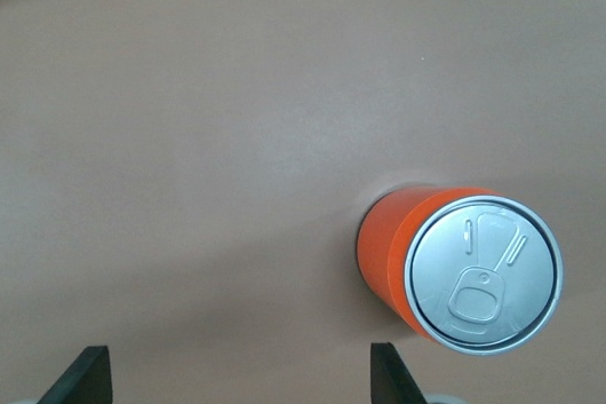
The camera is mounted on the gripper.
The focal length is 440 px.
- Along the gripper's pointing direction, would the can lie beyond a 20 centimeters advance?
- Yes
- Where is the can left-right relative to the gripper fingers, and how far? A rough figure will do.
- 21 centimeters right
